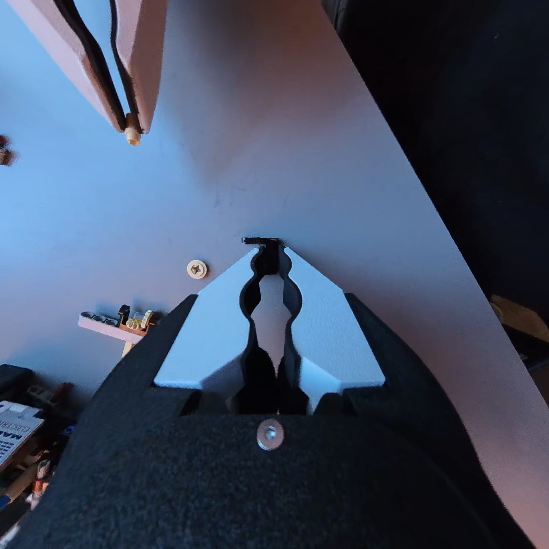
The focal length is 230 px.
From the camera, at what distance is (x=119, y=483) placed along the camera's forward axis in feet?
0.141

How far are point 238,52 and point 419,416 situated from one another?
7.29 inches

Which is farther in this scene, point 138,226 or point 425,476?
point 138,226

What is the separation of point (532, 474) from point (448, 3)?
33.3cm

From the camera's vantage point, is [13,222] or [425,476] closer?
[425,476]

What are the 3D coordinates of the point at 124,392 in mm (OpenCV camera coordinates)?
(-40, 31, 61)

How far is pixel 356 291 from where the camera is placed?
0.522 ft

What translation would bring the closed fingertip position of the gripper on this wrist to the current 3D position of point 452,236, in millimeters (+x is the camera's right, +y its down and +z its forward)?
(120, -11, 2)

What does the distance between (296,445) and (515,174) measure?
179mm

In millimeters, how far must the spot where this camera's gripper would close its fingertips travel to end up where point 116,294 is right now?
113

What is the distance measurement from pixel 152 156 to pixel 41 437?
0.634 feet

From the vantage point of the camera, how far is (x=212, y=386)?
0.209 ft

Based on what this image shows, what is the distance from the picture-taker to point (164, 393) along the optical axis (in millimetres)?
61

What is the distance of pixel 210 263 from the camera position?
6.11 inches

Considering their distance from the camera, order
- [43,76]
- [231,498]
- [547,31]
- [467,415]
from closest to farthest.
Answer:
[231,498] → [547,31] → [43,76] → [467,415]

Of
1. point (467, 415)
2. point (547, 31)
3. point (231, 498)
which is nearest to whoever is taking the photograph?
point (231, 498)

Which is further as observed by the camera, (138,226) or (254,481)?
(138,226)

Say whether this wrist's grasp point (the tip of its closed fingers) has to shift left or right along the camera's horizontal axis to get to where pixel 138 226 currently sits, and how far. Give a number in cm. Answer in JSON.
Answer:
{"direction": "left", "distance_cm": 8.9}

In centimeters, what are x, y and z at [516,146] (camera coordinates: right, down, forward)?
(12.8, -6.8, 12.2)

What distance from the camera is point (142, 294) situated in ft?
0.525

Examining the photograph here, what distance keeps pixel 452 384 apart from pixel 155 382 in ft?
0.678

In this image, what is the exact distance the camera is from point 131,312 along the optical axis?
163 millimetres

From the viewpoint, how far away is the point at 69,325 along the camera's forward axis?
0.540ft

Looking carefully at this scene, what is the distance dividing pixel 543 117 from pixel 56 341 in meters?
0.315

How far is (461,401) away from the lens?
176 millimetres

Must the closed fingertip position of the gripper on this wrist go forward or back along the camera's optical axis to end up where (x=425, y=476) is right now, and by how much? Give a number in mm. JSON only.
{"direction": "back", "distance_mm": 109}

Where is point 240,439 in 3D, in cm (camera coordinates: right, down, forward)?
(-0.7, 3.5, 4.9)
